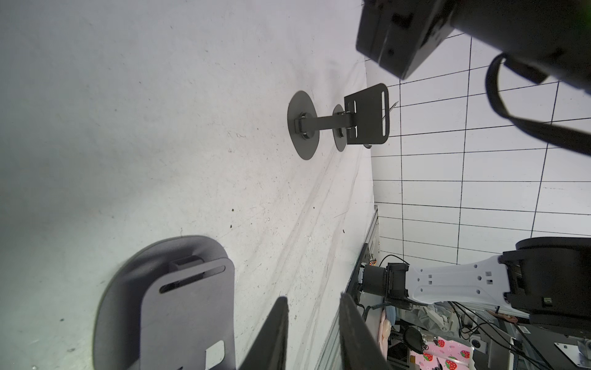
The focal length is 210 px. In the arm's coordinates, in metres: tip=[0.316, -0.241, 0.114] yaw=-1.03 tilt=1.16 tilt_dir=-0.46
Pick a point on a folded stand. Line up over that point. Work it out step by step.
Folded stand: at (178, 304)
Spot straight below the gripper: (194, 274)
Offset right in the picture: about -0.009 m
Offset up in the picture: about -0.013 m
Picture right, in the arm's axes = (cos(yaw), sin(yaw)) = (cos(-1.03), sin(-1.03)) = (0.515, -0.857)
Picture up, in the arm's axes = (-sin(yaw), cos(yaw)) = (0.857, 0.515)
Move = offset right * picture right + offset up * picture up = -0.009 * (0.515, -0.857) + (-0.013) * (0.857, 0.515) = (-0.016, 0.001) m
Target = tip + move = (0.316, -0.241) + (-0.016, 0.001) = (0.300, -0.240) m
Distance to move = sqrt((-0.016)^2 + 0.001^2) = 0.016 m
Already lined up (within 0.02 m)? 0.016 < 0.02, so yes
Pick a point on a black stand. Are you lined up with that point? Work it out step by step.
Black stand: at (323, 123)
Spot straight below the gripper: (194, 274)
Offset right in the picture: about 0.154 m
Offset up in the picture: about 0.134 m
Picture right, in the arm's axes = (cos(yaw), sin(yaw)) = (cos(-1.03), sin(-1.03)) = (0.515, -0.857)
Picture up, in the arm's axes = (-sin(yaw), cos(yaw)) = (0.857, 0.515)
Move = offset right * picture right + offset up * picture up = 0.154 * (0.515, -0.857) + 0.134 * (0.857, 0.515) = (0.194, -0.063) m
Target = tip + move = (0.316, -0.241) + (0.194, -0.063) = (0.510, -0.304) m
Distance to move = sqrt(0.194^2 + (-0.063)^2) = 0.204 m
Lined up (within 0.02 m)? 0.204 >= 0.02, so no
